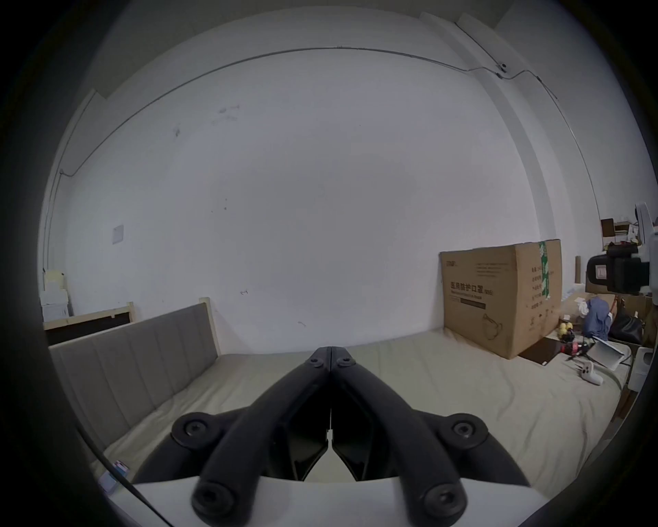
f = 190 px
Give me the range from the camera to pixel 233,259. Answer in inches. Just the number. 43.6
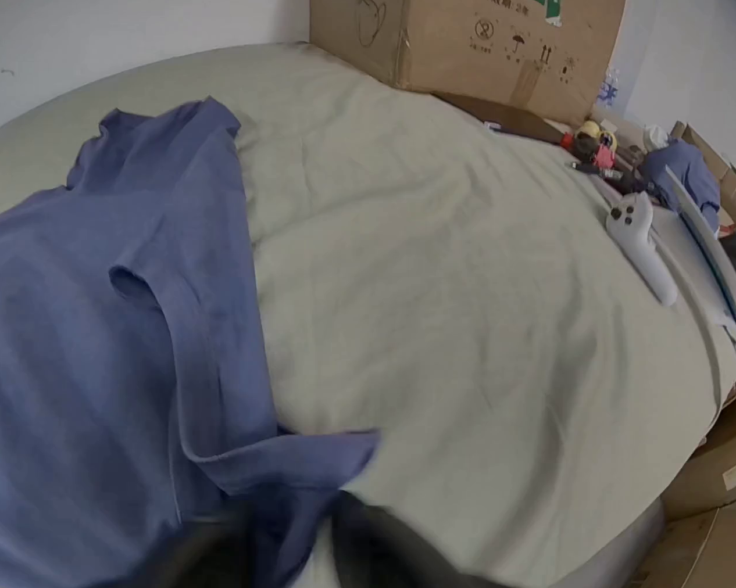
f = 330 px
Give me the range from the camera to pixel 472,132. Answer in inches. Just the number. 16.2
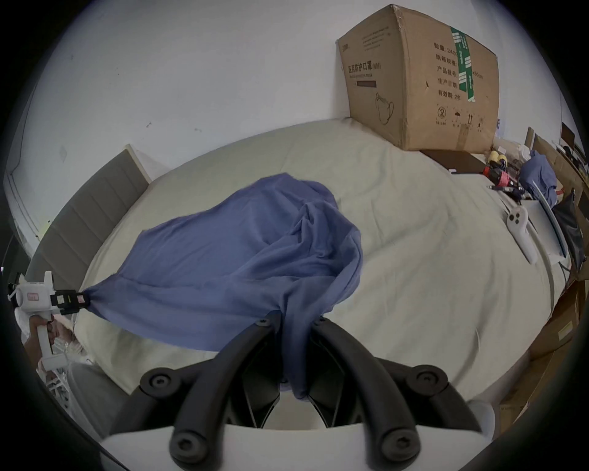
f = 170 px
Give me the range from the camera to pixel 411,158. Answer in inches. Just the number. 15.8
